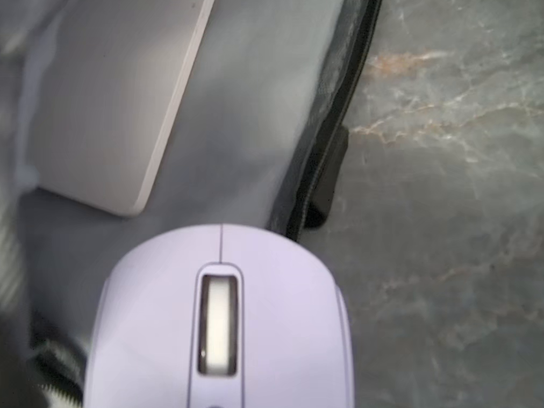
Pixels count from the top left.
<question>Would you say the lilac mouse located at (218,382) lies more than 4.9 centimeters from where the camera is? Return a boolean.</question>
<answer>true</answer>
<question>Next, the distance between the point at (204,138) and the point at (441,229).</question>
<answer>Approximately 11.8 centimeters.</answer>
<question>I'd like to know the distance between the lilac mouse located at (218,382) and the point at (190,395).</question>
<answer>~0.6 centimeters</answer>
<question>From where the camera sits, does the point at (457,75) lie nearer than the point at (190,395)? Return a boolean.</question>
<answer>false</answer>
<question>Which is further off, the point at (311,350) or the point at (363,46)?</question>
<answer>The point at (363,46) is more distant.</answer>
